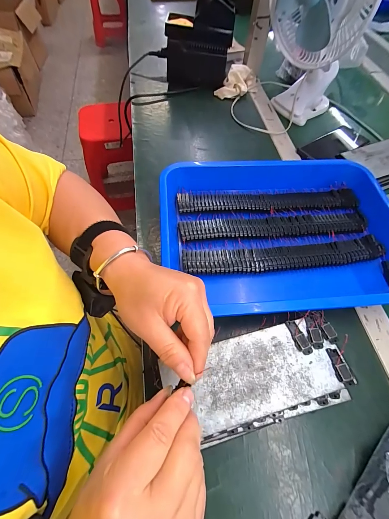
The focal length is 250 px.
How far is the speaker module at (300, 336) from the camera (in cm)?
28.0
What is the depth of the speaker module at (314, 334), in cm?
28.3
